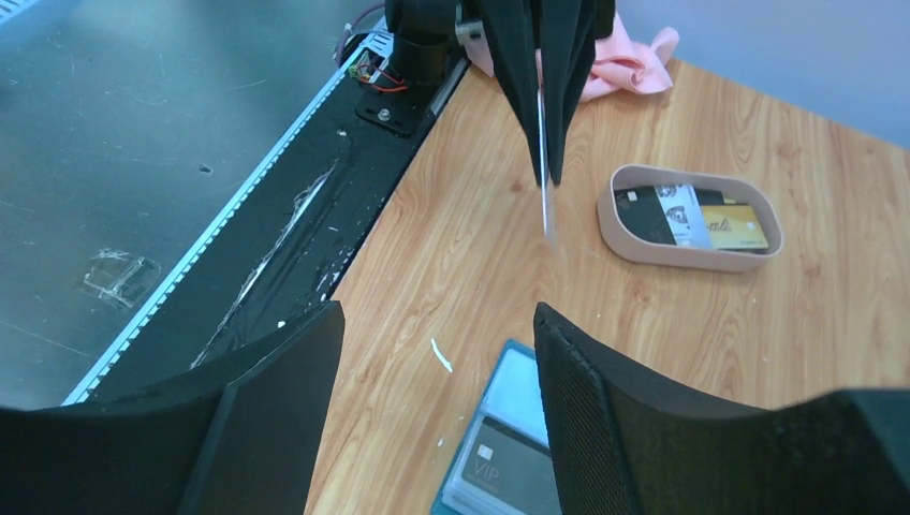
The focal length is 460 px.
The card holder @ 633,176 is the target; the vertical direction the grey VIP card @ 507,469 needs to travel in the image is up.
Side of the gripper the grey VIP card is on (as seen in the image): right
To come in line with the gripper, the card holder @ 633,176 has to travel across the image to the left.
